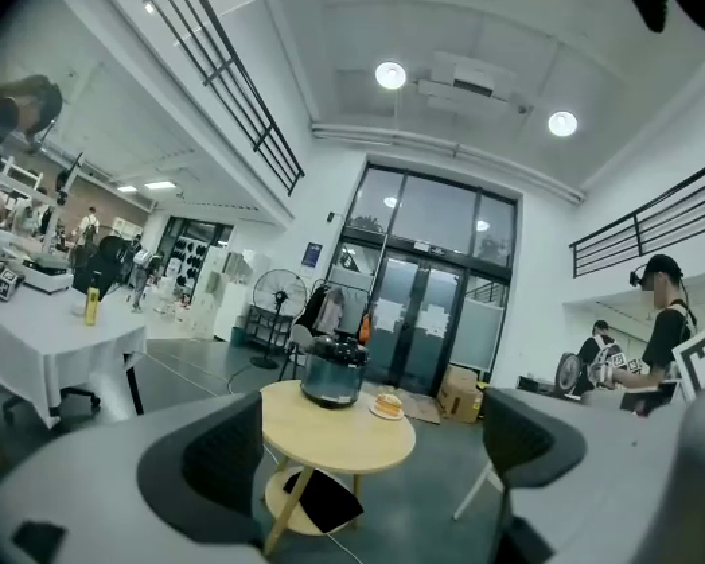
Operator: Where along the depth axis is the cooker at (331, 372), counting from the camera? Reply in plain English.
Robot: Around 0.70 m.
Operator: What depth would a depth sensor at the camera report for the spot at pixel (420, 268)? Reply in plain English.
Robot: Maybe 3.69 m.
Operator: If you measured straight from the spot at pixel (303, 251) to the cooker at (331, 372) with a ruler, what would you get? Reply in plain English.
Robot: They're about 3.37 m apart.
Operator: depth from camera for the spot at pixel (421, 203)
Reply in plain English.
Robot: Depth: 4.02 m.
